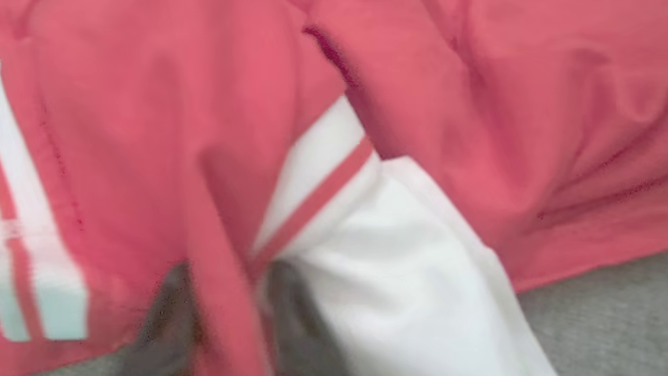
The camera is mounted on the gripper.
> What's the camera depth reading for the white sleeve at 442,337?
9 cm
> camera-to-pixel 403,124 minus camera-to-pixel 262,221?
3 cm
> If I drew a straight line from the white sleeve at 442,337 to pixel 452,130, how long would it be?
5 cm
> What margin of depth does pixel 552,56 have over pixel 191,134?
5 cm
